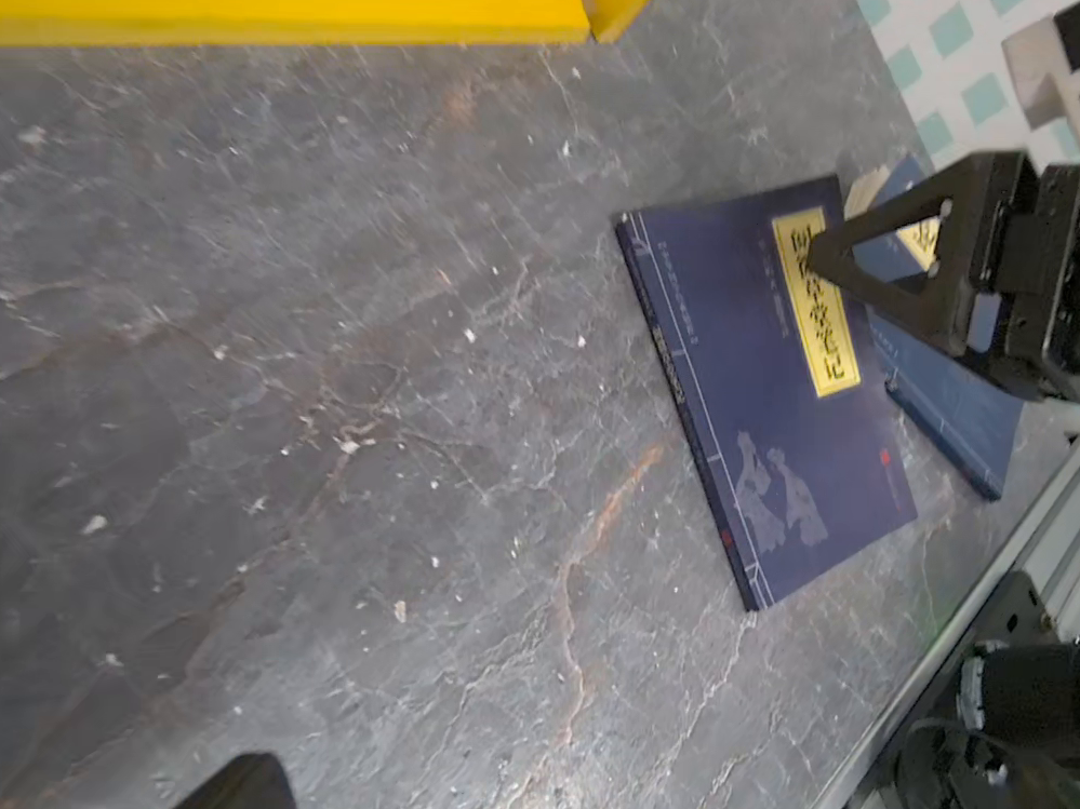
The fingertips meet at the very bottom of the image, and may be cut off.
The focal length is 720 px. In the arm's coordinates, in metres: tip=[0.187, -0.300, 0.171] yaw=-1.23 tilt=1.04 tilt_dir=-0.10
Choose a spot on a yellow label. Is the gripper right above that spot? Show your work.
Yellow label: pixel (830, 325)
Spot straight below the gripper: (305, 770)
Gap right in the picture ~ 0.238 m
Gap up in the picture ~ 0.204 m
Picture right, in the arm's axes = (cos(yaw), sin(yaw)) = (cos(-1.23), sin(-1.23)) = (0.334, -0.942)
Picture up, in the arm's axes = (-sin(yaw), cos(yaw)) = (0.942, 0.334)
Move = gap right * picture right + gap up * picture up = 0.238 * (0.334, -0.942) + 0.204 * (0.942, 0.334) = (0.272, -0.156) m
Target = tip + move = (0.187, -0.300) + (0.272, -0.156) = (0.459, -0.456) m
Length of the move = sqrt(0.272**2 + (-0.156)**2) = 0.314 m
Lined up (within 0.02 m)? 0.314 >= 0.02, so no
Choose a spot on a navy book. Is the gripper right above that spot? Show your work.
Navy book: pixel (765, 348)
Spot straight below the gripper: (305, 770)
Gap right in the picture ~ 0.192 m
Gap up in the picture ~ 0.180 m
Picture right, in the arm's axes = (cos(yaw), sin(yaw)) = (cos(-1.23), sin(-1.23)) = (0.334, -0.942)
Picture up, in the arm's axes = (-sin(yaw), cos(yaw)) = (0.942, 0.334)
Move = gap right * picture right + gap up * picture up = 0.192 * (0.334, -0.942) + 0.180 * (0.942, 0.334) = (0.234, -0.121) m
Target = tip + move = (0.187, -0.300) + (0.234, -0.121) = (0.421, -0.421) m
Length of the move = sqrt(0.234**2 + (-0.121)**2) = 0.263 m
Lined up (within 0.02 m)? 0.263 >= 0.02, so no
